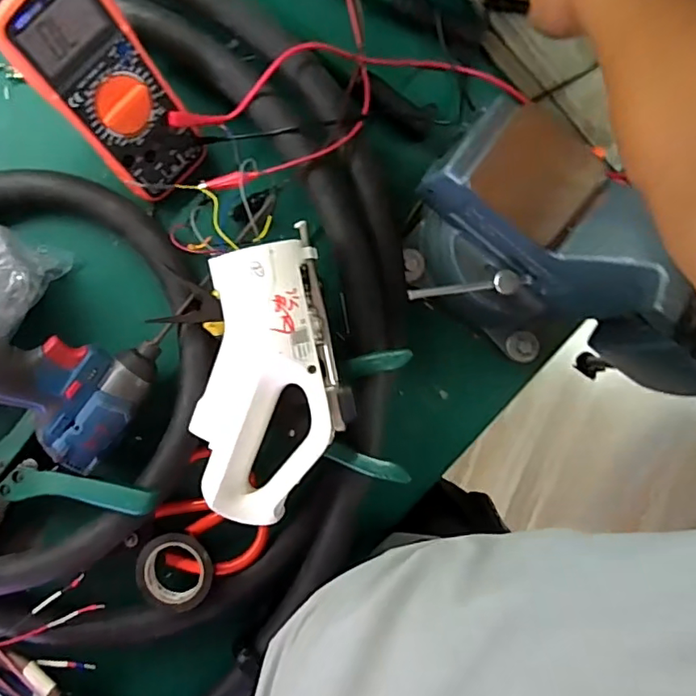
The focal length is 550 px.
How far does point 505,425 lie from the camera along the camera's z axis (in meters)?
1.425

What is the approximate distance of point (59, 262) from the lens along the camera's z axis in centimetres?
45.8

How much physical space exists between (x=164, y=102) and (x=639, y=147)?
13.07 inches

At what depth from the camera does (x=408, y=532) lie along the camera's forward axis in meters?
0.549

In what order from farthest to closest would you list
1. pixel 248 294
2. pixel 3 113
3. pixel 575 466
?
pixel 575 466 > pixel 3 113 > pixel 248 294

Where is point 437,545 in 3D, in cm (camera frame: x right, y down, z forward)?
(6.4, 14.9, 41.5)

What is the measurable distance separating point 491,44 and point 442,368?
30.3cm

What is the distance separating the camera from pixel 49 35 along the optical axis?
369mm

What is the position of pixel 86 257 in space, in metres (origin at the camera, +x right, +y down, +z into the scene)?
(-0.238, -0.081, 0.475)

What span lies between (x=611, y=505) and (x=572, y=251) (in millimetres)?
1296

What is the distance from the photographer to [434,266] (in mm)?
513

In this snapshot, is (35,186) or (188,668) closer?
(35,186)

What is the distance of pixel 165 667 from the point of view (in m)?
0.494

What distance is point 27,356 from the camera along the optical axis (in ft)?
1.284

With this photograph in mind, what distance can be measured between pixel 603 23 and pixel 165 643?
588mm

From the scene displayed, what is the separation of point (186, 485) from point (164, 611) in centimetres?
11.4

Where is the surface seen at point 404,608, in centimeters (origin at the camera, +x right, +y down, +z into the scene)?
(3.4, 16.3, 34.1)

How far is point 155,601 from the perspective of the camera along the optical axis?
1.494 feet

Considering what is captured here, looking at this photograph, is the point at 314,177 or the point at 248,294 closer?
the point at 248,294

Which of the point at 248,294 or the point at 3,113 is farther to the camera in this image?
the point at 3,113

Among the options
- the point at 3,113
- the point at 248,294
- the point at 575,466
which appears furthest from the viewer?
the point at 575,466

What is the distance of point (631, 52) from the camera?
330mm

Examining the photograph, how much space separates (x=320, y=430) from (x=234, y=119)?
0.890ft
